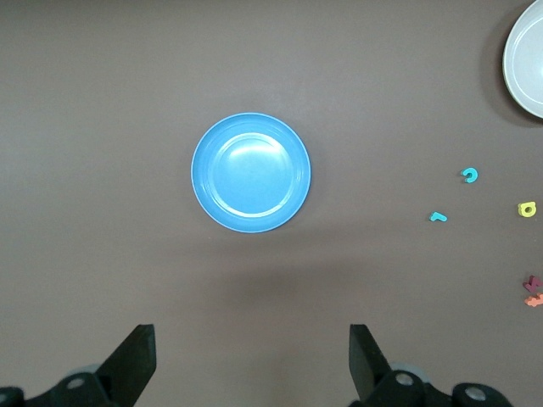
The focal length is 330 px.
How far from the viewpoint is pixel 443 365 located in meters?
0.60

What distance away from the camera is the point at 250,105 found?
550 mm

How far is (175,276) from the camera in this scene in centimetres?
59.4

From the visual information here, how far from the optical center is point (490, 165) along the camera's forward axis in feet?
1.81

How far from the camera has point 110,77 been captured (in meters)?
0.55

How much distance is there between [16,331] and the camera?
619mm

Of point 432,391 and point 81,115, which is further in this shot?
point 81,115

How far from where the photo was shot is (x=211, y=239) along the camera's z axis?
0.58m

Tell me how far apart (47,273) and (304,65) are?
0.59 meters

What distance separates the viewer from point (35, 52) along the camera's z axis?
54.9cm

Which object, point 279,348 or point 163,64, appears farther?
point 279,348

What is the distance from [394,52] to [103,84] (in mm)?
487

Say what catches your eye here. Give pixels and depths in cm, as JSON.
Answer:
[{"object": "blue plate", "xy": [251, 172], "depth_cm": 56.0}]

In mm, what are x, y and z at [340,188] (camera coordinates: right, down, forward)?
(114, -32, 564)

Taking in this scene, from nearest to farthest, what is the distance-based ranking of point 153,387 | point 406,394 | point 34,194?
point 406,394
point 34,194
point 153,387

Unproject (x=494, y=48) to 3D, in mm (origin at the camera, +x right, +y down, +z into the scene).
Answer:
(355, -256, 525)

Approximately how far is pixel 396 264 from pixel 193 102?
44.9 centimetres

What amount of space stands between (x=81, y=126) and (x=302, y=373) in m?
0.59
